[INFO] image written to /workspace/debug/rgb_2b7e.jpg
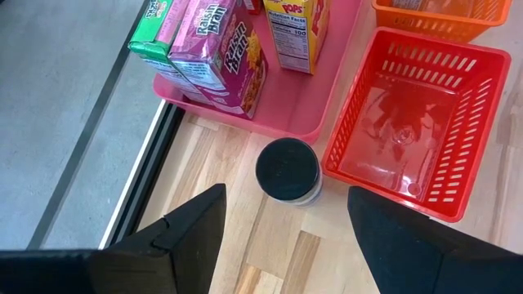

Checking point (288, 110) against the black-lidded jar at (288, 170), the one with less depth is the black-lidded jar at (288, 170).
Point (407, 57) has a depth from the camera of 262 millimetres.
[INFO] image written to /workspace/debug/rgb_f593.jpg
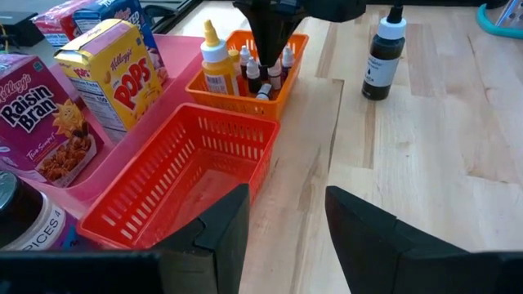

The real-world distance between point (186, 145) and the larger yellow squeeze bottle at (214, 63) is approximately 94 millimetres.
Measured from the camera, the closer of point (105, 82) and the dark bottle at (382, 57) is point (105, 82).
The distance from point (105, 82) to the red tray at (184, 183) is 124 millimetres.
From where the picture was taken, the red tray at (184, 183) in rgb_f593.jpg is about 281 millimetres away.
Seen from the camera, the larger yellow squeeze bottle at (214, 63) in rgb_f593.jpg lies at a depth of 280 millimetres.
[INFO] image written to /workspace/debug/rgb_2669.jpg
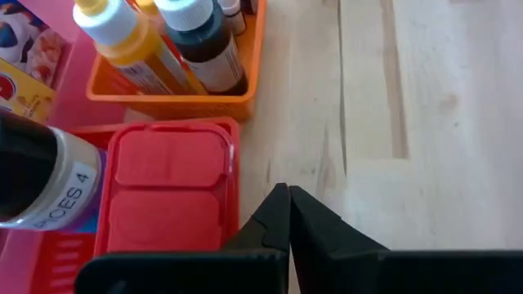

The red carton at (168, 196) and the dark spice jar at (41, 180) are 58 millimetres apart.
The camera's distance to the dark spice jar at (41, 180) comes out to 108 millimetres.
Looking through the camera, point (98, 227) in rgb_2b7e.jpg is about 1264 millimetres away.
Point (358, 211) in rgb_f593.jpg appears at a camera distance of 80 millimetres.
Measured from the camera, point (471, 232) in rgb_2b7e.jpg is 242 millimetres away.
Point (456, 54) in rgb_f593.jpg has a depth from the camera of 399 millimetres.
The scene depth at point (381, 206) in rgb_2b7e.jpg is 84 millimetres.
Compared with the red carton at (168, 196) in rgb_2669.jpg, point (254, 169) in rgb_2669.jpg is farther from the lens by 104 millimetres.
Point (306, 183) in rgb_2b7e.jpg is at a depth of 179 millimetres.
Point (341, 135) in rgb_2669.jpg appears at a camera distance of 200 millimetres.
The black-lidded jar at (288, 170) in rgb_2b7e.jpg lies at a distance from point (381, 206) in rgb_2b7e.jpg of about 102 millimetres.
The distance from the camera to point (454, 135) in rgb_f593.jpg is 296 millimetres.
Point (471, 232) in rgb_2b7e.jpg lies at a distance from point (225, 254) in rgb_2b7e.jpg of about 243 millimetres.
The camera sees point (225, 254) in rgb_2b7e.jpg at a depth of 291 millimetres.
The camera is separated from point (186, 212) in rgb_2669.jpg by 96 millimetres.
